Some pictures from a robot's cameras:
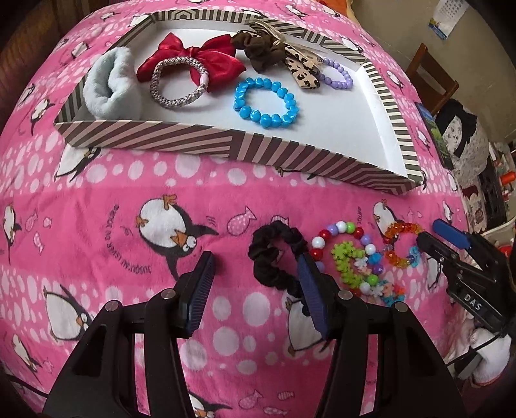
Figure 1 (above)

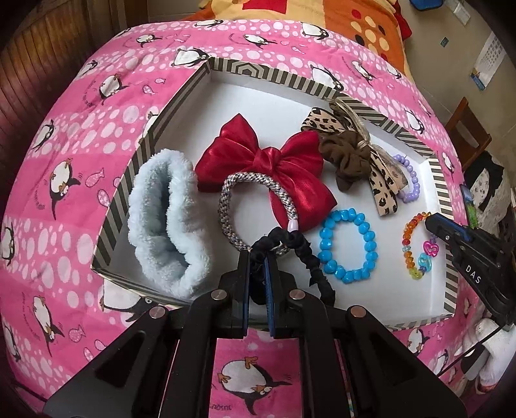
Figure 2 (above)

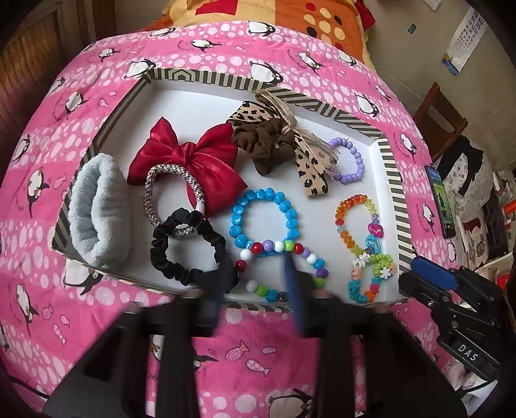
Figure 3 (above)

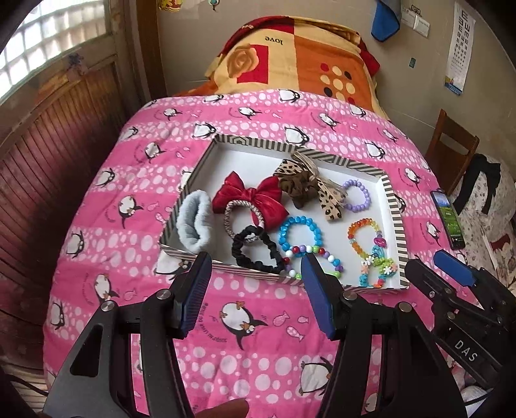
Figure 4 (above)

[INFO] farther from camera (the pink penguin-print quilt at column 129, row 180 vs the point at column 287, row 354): the pink penguin-print quilt at column 129, row 180
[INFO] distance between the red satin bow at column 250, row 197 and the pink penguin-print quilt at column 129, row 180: 0.224 m
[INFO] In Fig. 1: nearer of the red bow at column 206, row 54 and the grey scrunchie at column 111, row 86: the grey scrunchie
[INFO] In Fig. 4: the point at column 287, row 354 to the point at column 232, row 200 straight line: 0.209 m
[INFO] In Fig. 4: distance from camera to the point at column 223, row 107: 0.431 m
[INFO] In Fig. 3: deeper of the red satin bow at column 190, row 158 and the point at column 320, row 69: the point at column 320, row 69
